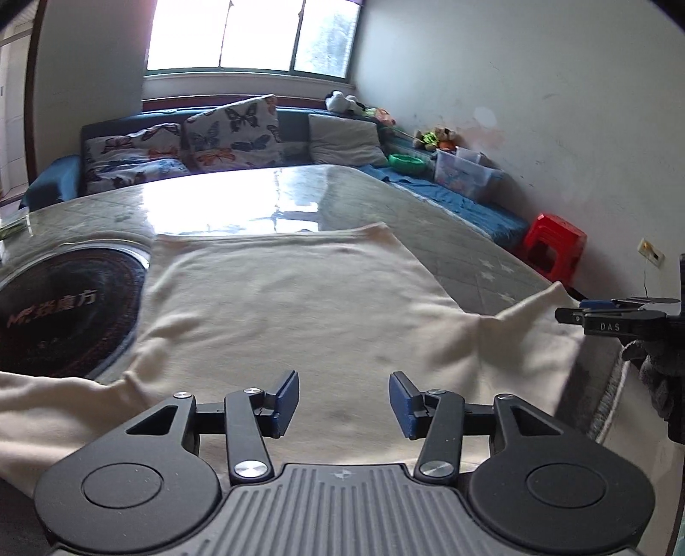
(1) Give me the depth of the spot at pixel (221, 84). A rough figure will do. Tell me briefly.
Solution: About 205 centimetres.
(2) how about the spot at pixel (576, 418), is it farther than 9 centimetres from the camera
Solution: Yes
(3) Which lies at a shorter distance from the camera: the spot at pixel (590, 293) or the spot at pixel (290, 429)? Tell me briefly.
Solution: The spot at pixel (290, 429), by the look of it.
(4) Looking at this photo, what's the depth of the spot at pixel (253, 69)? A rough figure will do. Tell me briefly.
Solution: Estimated at 221 centimetres.
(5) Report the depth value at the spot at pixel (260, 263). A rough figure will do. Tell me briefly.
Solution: Roughly 31 centimetres from the viewpoint.
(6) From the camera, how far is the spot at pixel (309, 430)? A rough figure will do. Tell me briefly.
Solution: I'd say 17 centimetres.
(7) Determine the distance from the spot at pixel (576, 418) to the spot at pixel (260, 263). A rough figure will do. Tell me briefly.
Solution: Straight line: 33 centimetres.
